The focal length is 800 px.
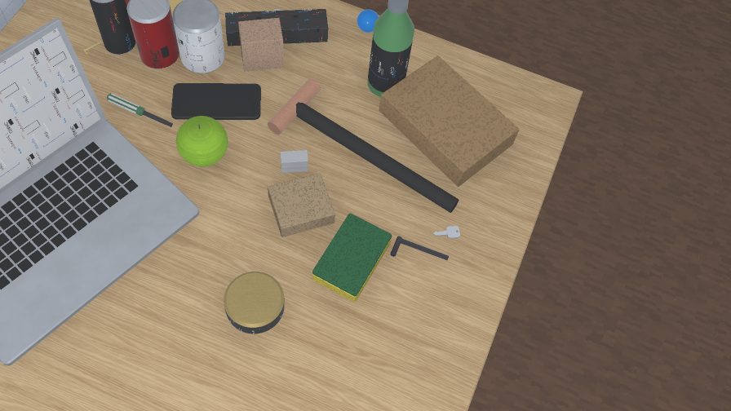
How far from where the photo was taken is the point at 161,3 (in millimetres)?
1263

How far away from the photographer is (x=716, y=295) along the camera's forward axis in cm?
225.5

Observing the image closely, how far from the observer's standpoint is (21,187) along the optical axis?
3.986 feet

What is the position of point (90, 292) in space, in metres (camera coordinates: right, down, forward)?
(-0.393, 0.124, 1.144)

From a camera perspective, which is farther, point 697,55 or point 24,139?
point 697,55

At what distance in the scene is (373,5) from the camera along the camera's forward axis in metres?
2.67

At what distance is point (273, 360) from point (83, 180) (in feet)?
1.34

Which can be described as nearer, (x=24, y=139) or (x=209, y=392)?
(x=209, y=392)

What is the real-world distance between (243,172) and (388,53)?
0.29 m

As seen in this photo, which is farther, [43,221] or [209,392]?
[43,221]

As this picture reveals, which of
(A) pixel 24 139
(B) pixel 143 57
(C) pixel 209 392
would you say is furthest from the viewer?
(B) pixel 143 57

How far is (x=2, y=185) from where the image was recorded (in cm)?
120.1

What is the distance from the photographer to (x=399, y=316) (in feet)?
3.85

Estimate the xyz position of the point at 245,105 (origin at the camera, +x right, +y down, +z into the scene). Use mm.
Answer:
(-198, -164, 1320)

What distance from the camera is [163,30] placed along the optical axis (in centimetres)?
127.5

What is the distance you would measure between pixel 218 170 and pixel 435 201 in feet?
1.13

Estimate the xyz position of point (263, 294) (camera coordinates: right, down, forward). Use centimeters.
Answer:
(-14.5, 12.6, 113.7)

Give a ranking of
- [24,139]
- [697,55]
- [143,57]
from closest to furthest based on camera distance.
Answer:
1. [24,139]
2. [143,57]
3. [697,55]

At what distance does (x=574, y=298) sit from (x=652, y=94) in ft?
2.60

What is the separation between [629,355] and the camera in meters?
2.15

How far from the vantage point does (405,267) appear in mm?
1211

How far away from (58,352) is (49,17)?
23.95 inches

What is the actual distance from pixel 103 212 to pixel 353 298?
39.8 centimetres
